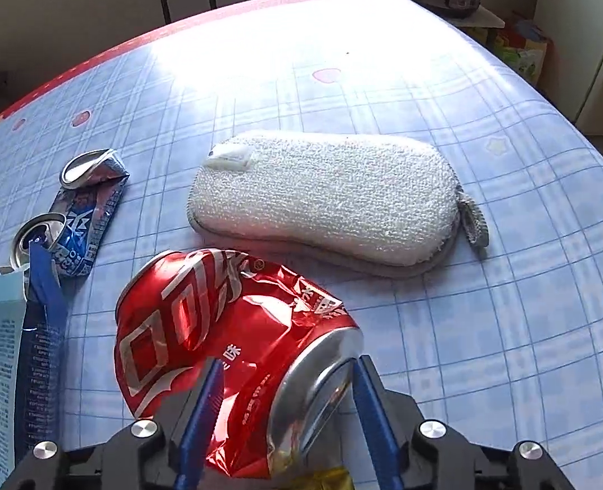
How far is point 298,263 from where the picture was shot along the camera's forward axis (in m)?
0.189

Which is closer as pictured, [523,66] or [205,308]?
[205,308]

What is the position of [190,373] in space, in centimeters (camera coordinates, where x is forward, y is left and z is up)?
(11.9, 4.2, -4.8)

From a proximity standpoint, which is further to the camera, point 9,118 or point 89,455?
point 9,118

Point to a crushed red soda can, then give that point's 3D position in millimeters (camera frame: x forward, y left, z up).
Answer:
[225,345], at (120, 28, -36)

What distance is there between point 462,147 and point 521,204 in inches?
2.23

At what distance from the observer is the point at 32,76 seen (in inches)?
36.34

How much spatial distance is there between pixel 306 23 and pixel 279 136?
207 millimetres

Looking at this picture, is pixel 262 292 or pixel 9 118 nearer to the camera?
pixel 262 292

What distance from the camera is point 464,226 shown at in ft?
0.586

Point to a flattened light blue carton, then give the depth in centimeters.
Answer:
[0,362], 14.7 centimeters

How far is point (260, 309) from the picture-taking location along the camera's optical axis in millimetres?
125

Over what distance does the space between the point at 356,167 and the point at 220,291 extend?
105 mm

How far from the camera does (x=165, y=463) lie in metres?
0.064

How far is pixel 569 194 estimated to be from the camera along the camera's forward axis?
0.521 ft

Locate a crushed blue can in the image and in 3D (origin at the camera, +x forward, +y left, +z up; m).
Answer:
(84, 215), at (0.224, 0.163, 0.025)

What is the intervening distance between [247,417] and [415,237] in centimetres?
11.6

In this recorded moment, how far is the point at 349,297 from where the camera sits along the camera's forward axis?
17.5cm

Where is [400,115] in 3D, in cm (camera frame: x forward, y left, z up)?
(23.2, -7.2, 9.4)

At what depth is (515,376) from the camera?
139 millimetres
